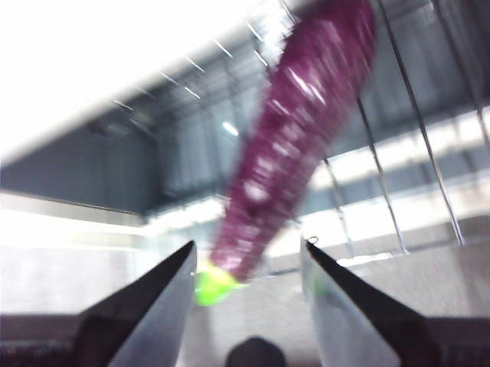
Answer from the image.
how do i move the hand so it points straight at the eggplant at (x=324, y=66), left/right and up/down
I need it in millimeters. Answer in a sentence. To aim the arm at the eggplant, jog it 29 mm right and 66 mm up.
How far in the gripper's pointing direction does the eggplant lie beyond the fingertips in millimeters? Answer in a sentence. The remaining forward travel before the fingers are even with the eggplant is 27 mm.
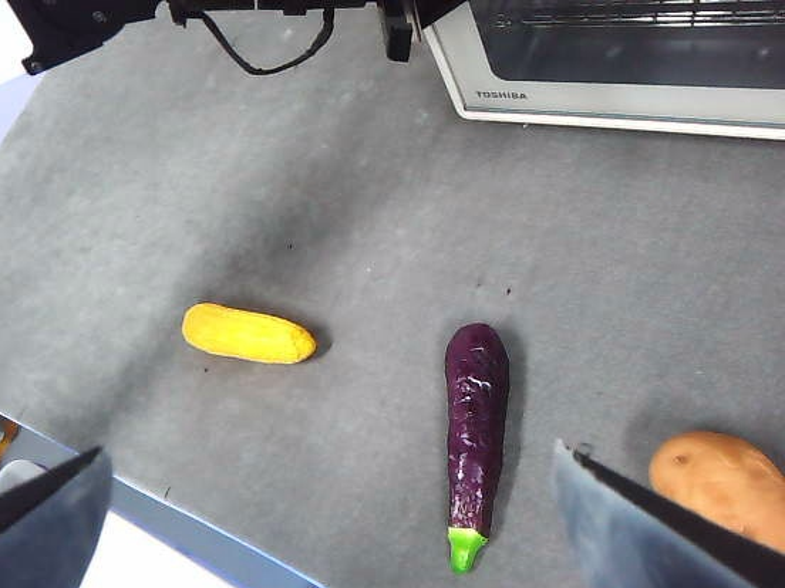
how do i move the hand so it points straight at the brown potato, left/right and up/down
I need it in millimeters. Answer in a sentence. To aim the arm at the brown potato, jog it 197 mm right and 117 mm down.
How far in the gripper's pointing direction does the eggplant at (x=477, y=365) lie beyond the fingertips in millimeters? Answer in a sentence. The remaining forward travel before the fingers are even with the eggplant is 286 mm.
